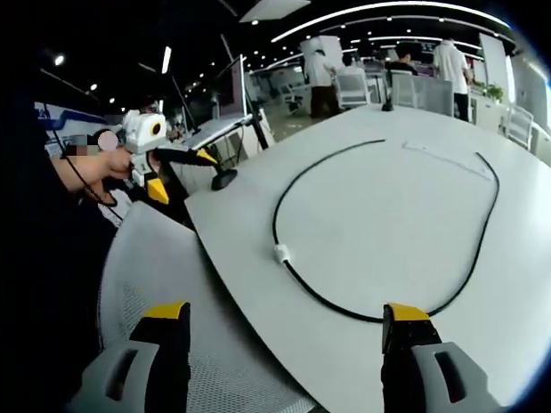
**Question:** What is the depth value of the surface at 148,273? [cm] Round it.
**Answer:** Estimated at 22 cm.

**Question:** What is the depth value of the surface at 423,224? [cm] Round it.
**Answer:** Estimated at 24 cm.

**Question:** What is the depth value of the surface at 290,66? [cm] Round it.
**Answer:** Estimated at 376 cm.

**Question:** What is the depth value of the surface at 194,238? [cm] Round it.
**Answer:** Estimated at 41 cm.

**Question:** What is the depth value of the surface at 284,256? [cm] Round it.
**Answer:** Estimated at 27 cm.

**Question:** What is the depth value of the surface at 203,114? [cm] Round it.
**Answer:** Estimated at 420 cm.

